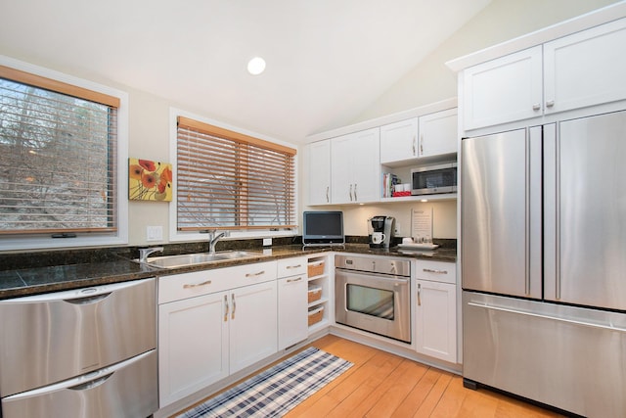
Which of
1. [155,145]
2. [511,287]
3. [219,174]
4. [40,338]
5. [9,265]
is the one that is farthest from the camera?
[219,174]

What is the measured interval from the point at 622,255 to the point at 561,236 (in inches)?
10.7

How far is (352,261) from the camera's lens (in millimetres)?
2797

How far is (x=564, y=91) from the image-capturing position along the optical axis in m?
1.76

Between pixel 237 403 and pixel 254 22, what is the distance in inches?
105

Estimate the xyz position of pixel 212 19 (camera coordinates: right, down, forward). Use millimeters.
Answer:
(-692, -1309, 1937)

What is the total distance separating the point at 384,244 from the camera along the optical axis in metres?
2.96

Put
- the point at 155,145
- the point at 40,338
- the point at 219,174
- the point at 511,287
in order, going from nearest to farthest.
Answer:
the point at 40,338, the point at 511,287, the point at 155,145, the point at 219,174

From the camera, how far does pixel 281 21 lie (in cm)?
213

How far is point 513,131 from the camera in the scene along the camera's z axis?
192 centimetres

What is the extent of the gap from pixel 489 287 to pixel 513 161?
0.89 meters

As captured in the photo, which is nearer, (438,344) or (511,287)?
(511,287)

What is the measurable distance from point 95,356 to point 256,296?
1.03 m

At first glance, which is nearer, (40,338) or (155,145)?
(40,338)

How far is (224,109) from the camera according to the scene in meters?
2.64

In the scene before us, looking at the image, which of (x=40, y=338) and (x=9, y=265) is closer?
(x=40, y=338)

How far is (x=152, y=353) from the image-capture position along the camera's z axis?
1615 mm

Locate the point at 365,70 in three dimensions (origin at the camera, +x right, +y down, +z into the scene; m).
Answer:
(0.54, -1.42, 2.89)

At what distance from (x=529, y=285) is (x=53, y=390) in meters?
2.67

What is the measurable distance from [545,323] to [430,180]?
1.34 meters

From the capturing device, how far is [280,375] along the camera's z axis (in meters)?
2.19

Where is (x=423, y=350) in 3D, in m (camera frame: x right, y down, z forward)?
(0.92, 1.18, 2.33)

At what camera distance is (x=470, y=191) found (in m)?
2.05
